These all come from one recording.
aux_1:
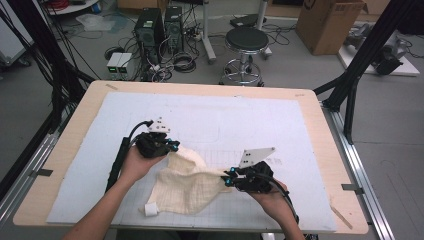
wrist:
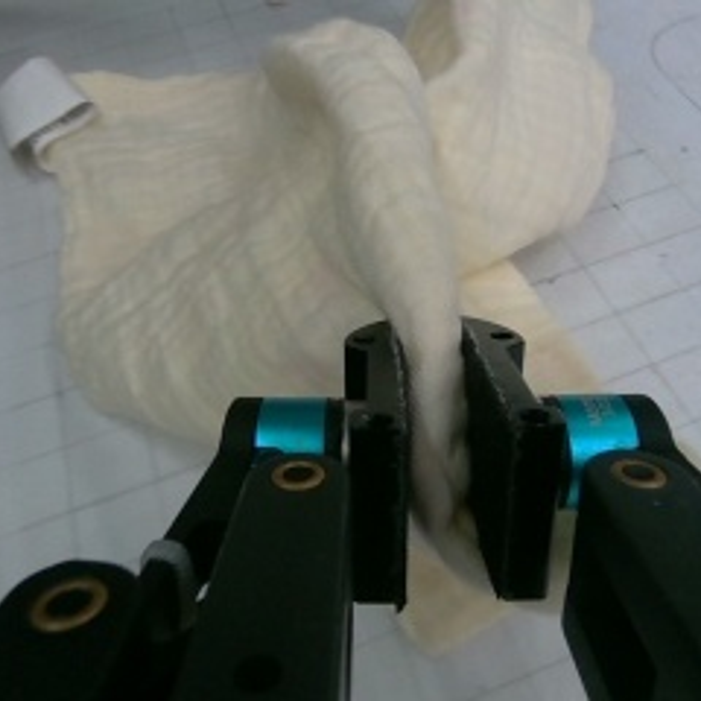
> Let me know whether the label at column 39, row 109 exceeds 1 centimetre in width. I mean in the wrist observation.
yes
